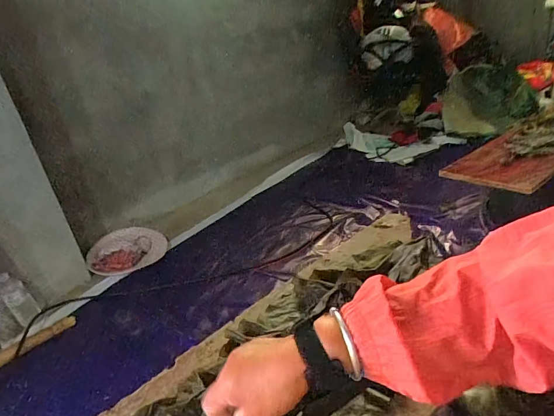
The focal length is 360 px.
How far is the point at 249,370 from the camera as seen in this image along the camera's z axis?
13.81 inches

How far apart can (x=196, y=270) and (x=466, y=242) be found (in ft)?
3.392

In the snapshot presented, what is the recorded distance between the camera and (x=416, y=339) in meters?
0.317

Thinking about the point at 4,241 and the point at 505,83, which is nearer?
the point at 4,241

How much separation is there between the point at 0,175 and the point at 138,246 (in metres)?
0.589

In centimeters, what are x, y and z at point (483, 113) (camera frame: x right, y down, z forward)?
(138.5, -63.3, 239.4)

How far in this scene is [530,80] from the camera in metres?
2.311

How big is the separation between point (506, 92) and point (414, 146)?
29.84 inches

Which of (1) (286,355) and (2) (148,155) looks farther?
(2) (148,155)

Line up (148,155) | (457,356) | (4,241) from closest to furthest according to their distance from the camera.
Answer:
(457,356) → (4,241) → (148,155)

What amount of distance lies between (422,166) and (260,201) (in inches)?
40.21

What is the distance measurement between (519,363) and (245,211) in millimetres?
1413

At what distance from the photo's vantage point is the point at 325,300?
537 mm

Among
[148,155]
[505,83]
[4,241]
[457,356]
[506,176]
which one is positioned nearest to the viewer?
[457,356]

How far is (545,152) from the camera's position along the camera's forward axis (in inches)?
42.94

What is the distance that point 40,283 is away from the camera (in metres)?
1.355

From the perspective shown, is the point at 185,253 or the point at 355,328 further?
the point at 185,253

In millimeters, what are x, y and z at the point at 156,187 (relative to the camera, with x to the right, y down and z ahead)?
(-563, -97, 1674)

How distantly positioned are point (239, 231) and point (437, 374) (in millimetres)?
1298

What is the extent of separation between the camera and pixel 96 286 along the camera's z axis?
4.597 feet

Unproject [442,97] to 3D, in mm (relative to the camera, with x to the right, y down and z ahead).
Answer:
(1066, -709, 2297)

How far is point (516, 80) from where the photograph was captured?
92.75 inches

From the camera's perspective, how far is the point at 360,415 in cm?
39.9
